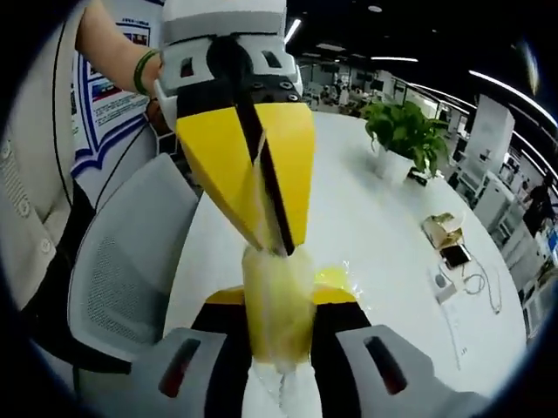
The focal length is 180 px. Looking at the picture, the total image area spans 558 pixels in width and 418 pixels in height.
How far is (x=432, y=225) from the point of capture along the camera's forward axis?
40.1 cm

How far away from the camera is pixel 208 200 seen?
48.2 centimetres

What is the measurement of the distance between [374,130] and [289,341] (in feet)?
2.415

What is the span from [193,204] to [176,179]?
0.083 metres

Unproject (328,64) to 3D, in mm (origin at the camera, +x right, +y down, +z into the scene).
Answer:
(1446, -4256, 4170)

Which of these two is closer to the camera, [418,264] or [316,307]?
[316,307]

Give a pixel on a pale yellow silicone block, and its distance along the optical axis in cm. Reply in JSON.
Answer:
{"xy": [277, 305], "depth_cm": 7.3}

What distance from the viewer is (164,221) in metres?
0.356

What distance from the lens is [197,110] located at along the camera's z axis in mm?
61

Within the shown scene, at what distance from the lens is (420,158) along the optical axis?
0.456m

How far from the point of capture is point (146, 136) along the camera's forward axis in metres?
1.503

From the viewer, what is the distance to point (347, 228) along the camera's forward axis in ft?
1.420

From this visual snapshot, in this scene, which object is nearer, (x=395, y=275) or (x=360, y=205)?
(x=395, y=275)

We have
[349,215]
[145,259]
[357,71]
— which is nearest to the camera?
[145,259]

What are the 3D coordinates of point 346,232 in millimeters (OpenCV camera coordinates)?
(161, 64, 421)

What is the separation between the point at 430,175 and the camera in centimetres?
68.3

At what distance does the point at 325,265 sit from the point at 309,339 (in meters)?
0.290

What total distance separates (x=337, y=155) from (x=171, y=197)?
2.221ft
